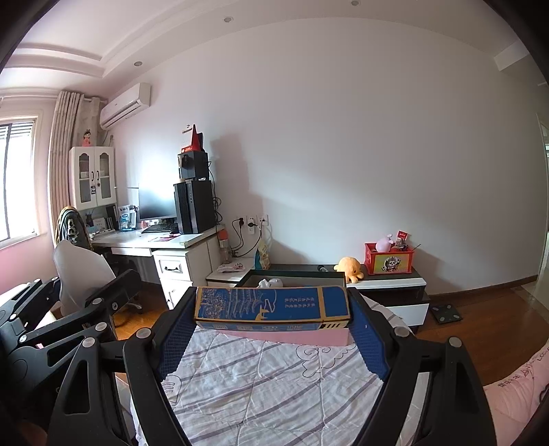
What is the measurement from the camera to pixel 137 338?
0.201 ft

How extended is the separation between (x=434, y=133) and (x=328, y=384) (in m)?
1.774

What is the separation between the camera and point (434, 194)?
122.9cm

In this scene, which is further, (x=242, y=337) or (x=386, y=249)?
(x=386, y=249)

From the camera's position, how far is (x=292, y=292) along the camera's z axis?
101mm

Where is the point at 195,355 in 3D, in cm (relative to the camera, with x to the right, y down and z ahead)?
(-14.6, 23.3, 34.4)

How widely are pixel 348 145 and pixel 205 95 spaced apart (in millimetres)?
1269

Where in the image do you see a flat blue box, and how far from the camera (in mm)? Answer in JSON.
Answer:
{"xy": [271, 305], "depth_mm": 97}

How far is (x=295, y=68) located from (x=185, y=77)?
3.436ft

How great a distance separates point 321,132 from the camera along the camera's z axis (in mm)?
1359

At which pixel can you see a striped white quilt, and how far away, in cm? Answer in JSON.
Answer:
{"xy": [260, 376], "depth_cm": 29.7}

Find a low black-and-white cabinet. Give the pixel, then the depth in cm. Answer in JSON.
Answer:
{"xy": [394, 284], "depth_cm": 110.7}

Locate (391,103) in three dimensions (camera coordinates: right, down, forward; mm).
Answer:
(907, -988, 1171)

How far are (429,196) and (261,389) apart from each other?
1.647 m

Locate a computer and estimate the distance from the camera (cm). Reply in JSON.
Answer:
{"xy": [201, 206], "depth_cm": 143.1}

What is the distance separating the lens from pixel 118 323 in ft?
4.657

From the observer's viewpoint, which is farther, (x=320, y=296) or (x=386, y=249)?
(x=386, y=249)

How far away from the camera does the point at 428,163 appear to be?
47.04 inches

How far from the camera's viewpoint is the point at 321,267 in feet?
4.623

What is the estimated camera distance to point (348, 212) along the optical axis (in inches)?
56.40

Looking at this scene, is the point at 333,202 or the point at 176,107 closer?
the point at 333,202
